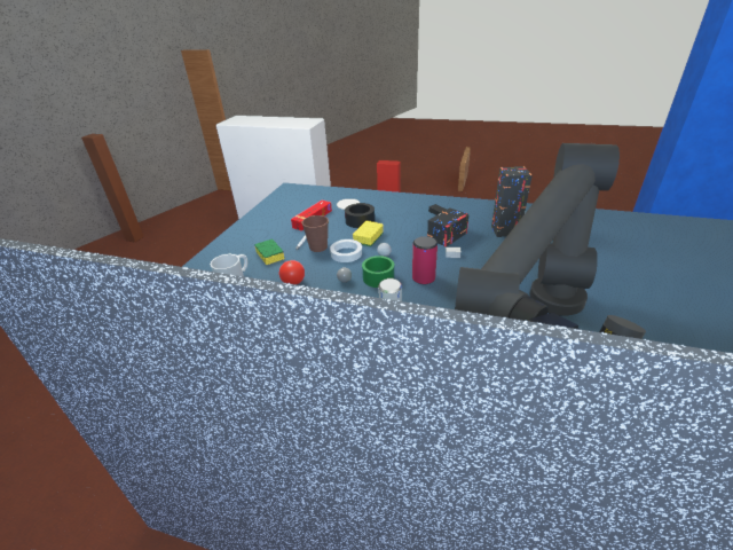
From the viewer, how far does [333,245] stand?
129.6 centimetres

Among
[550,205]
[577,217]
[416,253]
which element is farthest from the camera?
[416,253]

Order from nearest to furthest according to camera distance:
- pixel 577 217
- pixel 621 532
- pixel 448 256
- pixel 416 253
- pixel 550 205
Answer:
pixel 621 532 → pixel 550 205 → pixel 577 217 → pixel 416 253 → pixel 448 256

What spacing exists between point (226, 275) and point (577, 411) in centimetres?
48.1

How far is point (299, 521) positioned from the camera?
92.1 centimetres

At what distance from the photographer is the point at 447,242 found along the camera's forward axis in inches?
51.09

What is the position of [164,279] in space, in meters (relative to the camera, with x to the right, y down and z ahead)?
(-0.288, 0.006, 0.581)

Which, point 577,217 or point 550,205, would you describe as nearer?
point 550,205

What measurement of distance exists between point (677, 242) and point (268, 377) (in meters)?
1.316

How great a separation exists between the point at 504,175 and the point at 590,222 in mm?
365

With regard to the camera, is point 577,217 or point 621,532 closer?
point 621,532

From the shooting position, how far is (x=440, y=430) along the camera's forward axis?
1.919ft

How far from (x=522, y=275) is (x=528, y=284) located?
356 millimetres

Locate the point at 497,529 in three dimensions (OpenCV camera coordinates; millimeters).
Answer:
(221, 430, 688)

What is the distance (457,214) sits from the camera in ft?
4.368

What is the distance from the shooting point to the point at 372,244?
133.5 cm

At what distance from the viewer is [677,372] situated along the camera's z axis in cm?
41.7

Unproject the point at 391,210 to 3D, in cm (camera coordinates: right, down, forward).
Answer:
(9.3, -24.5, 154.4)

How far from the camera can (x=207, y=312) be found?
0.594 m

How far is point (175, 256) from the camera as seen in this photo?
270.0 centimetres

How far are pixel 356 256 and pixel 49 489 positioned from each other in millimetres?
1354

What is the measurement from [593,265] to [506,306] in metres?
0.355

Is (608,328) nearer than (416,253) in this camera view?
Yes
